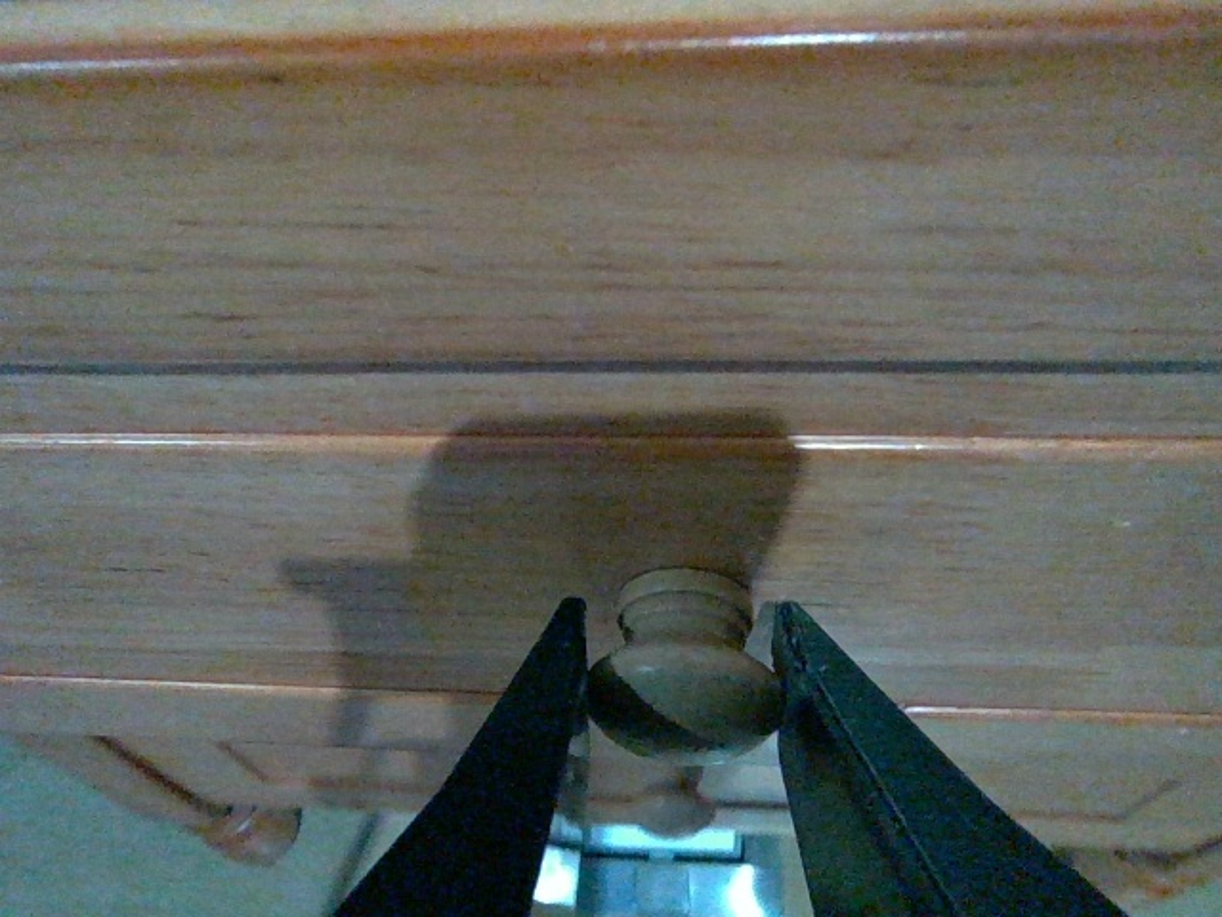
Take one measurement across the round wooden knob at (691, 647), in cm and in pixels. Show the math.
Actual span ≈ 2.3 cm
Opposite edges: (673, 758), (705, 570)
Apparent span = √((705 - 673)² + (758 - 570)²) = 191 px
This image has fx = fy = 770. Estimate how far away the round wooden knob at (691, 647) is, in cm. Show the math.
Distance from the camera = focal length · actual span / apparent span = 770 · 2.3 / 191 = 9.3 cm
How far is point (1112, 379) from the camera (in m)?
0.072
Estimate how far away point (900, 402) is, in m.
0.076
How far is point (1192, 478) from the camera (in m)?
0.082
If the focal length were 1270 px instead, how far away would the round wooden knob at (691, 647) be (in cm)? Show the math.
Distance from the camera = focal length · actual span / apparent span = 1270 · 2.3 / 191 = 15.3 cm
